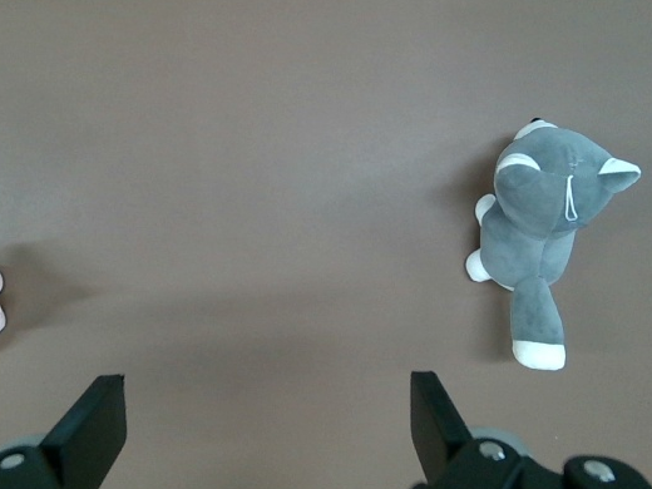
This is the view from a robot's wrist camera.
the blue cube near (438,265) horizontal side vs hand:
not visible
